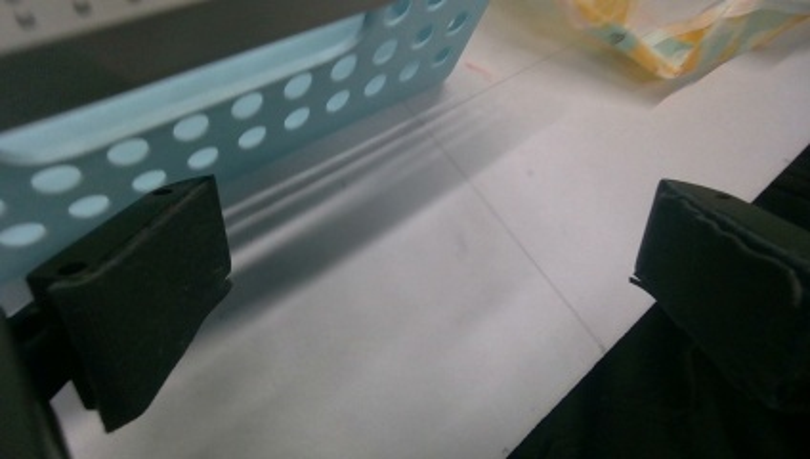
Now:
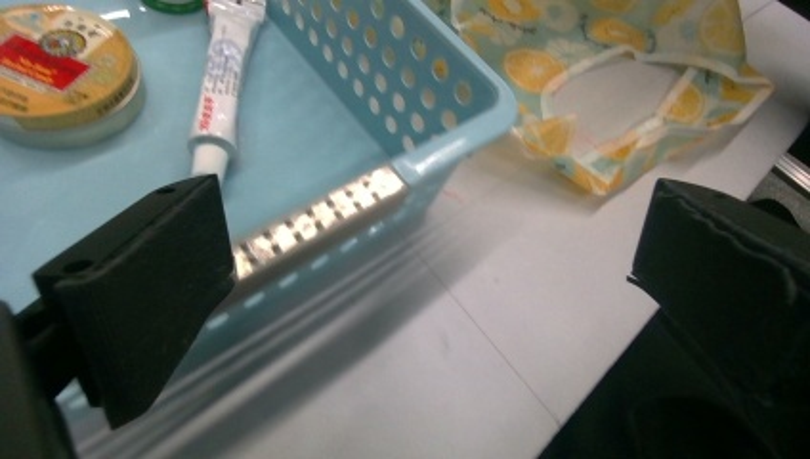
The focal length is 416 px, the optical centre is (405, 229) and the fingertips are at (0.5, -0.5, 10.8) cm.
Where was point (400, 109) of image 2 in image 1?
out of view
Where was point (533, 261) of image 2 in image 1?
[578, 154]
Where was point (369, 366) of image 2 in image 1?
[362, 264]
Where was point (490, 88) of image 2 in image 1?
out of view
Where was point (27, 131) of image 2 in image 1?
out of view
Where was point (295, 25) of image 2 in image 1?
out of view
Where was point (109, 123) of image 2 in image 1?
out of view
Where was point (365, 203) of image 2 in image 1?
out of view
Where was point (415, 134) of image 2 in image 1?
out of view
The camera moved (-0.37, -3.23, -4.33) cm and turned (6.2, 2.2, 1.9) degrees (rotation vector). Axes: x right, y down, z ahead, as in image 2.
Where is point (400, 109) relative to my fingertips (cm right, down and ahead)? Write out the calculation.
In image 1: out of view, so can't triangulate
Depth by eye ~ 20.6 cm
Right of the camera = (x - centre x) * depth / focal length = (400 - 405) * 20.6 / 416 = -0.2 cm
Down from the camera = (y - centre y) * depth / focal length = (109 - 229) * 20.6 / 416 = -5.9 cm
Offset = (right, down, depth) - fingertips = (-0.2, -5.9, 20.6) - (0.5, -0.5, 10.8) = (-0.7, -5.4, 9.8) cm
Would the fingertips close on that exact spot? no
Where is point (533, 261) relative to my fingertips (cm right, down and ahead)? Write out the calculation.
In image 1: (578, 154)
Lens distortion: small
With the camera's turn undone = (578, 154) rotated by (-6.2, -2.2, -1.9) degrees = (556, 195)
Disparity in y = 195 - 261 = -66 px
Pixels from centre = 195 - 229 = -34 px
Depth = (focal length * move down - pixels from centre * move ahead) / disparity = (416 * (-3.23) - (-34) * (-4.33)) / (-66) = (-1343.68 - 147.22) / (-66) = -1490.9 / (-66) = 22.6 cm
Right of the camera = (x - centre x) * depth / focal length = (533 - 405) * 22.6 / 416 = 7.0 cm
Down from the camera = (y - centre y) * depth / focal length = (261 - 229) * 22.6 / 416 = 1.7 cm
Offset = (right, down, depth) - fingertips = (7.0, 1.7, 22.6) - (0.5, -0.5, 10.8) = (6.5, 2.2, 11.8) cm
Would the fingertips close on that exact spot? no
